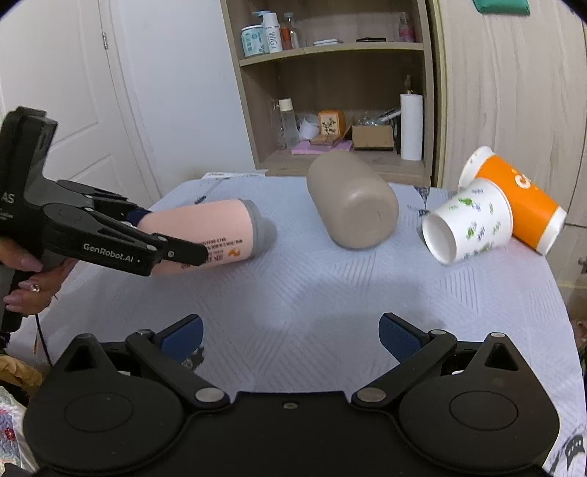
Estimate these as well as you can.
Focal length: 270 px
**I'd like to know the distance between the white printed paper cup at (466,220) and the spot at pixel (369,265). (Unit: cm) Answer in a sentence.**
From the white printed paper cup at (466,220) to the spot at pixel (369,265) it is 10.1 cm.

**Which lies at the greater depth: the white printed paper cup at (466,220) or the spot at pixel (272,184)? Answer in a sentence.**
Ranking the white printed paper cup at (466,220) and the spot at pixel (272,184) by depth, the farther comes out as the spot at pixel (272,184).

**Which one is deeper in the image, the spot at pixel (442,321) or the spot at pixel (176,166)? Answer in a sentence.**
Ranking the spot at pixel (176,166) and the spot at pixel (442,321) by depth, the farther comes out as the spot at pixel (176,166).

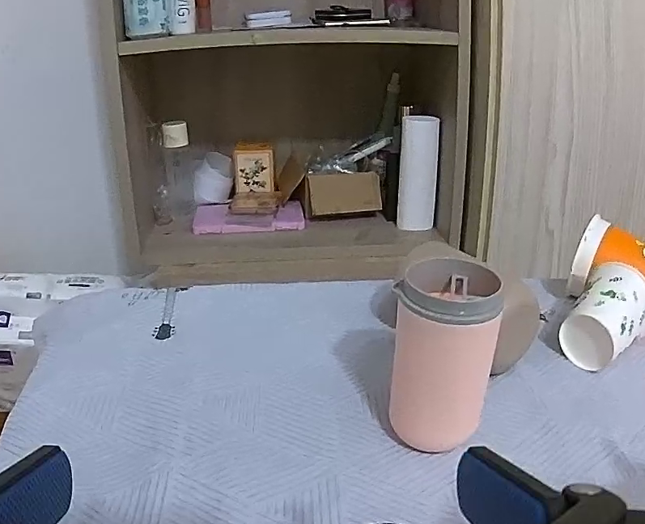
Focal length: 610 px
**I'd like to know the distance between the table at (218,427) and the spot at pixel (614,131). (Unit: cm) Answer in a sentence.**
From the table at (218,427) to the spot at pixel (614,131) it is 69.6 cm.

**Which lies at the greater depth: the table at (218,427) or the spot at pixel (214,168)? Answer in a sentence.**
Ranking the table at (218,427) and the spot at pixel (214,168) by depth, the farther comes out as the spot at pixel (214,168).

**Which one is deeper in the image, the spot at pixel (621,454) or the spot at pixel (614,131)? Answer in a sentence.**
Ranking the spot at pixel (614,131) and the spot at pixel (621,454) by depth, the farther comes out as the spot at pixel (614,131).

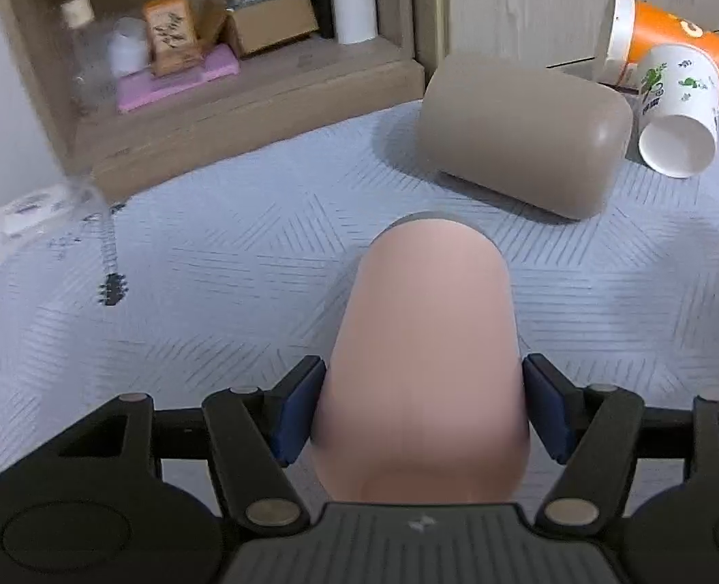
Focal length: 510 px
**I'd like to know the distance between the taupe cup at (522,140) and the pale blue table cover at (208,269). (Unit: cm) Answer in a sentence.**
From the taupe cup at (522,140) to the pale blue table cover at (208,269) it is 17.9 cm.

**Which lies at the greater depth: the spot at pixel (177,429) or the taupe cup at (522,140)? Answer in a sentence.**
Ranking the spot at pixel (177,429) and the taupe cup at (522,140) by depth, the farther comes out as the taupe cup at (522,140).

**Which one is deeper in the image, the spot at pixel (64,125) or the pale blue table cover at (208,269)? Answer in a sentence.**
Ranking the pale blue table cover at (208,269) and the spot at pixel (64,125) by depth, the farther comes out as the spot at pixel (64,125).

